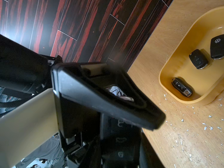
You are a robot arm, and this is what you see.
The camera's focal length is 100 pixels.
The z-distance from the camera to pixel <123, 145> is eight centimetres.
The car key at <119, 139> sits eight centimetres from the camera.
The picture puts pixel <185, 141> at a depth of twenty-seven centimetres.
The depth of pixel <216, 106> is twenty-four centimetres.
